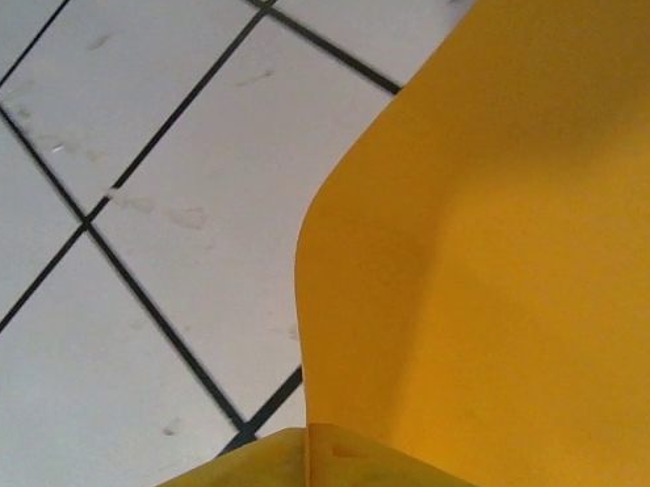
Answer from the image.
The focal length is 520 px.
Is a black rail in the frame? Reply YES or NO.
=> NO
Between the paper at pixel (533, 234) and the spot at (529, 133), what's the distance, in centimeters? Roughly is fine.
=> about 3 centimetres
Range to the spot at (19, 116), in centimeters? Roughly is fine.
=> about 22 centimetres
